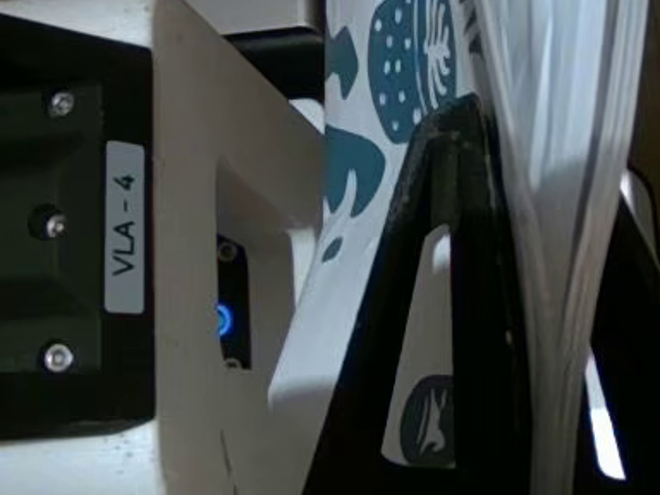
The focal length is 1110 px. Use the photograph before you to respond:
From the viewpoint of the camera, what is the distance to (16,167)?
259mm

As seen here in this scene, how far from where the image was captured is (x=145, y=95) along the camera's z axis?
0.889 feet

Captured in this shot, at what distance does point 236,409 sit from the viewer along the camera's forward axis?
0.322 metres

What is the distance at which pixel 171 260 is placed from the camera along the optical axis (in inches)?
10.82

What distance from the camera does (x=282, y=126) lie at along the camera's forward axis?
411 millimetres

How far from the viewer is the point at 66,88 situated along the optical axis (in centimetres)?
26.1

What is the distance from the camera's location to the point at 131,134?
0.874 feet

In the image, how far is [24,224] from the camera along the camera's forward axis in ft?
0.840

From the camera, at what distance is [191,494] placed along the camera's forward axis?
0.278 m
